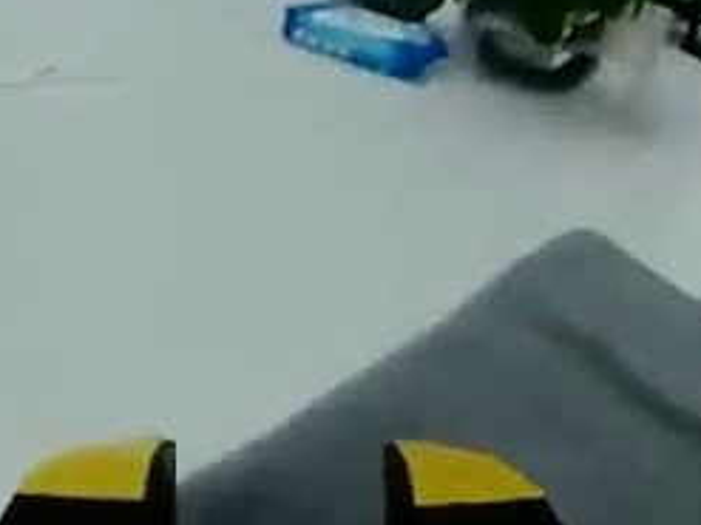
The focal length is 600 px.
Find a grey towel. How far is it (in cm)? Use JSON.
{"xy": [637, 404], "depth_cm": 24.0}
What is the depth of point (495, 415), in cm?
22.9
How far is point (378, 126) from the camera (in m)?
0.483
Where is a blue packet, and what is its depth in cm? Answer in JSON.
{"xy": [398, 49], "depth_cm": 59.3}
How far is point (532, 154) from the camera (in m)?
0.487
